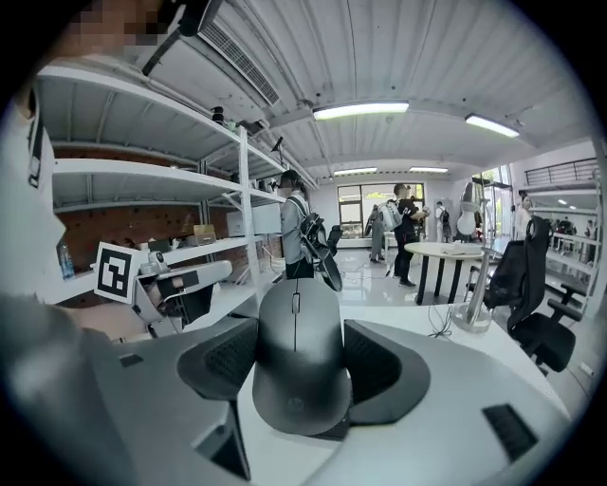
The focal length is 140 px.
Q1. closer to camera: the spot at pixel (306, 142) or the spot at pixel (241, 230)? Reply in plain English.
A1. The spot at pixel (241, 230), it seems.

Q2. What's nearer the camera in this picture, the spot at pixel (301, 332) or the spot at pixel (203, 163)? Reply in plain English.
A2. The spot at pixel (301, 332) sits closer.

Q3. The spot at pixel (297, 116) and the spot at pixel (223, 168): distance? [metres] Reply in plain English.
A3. ~1.38 meters

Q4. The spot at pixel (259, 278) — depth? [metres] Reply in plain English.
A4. Around 1.27 meters.

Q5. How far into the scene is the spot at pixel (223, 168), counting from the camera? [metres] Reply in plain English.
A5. Around 1.48 meters.

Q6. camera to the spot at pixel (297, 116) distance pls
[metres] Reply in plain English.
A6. Looks like 1.73 meters.

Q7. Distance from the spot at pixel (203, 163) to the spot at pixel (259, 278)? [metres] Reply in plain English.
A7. The distance is about 1.35 meters.

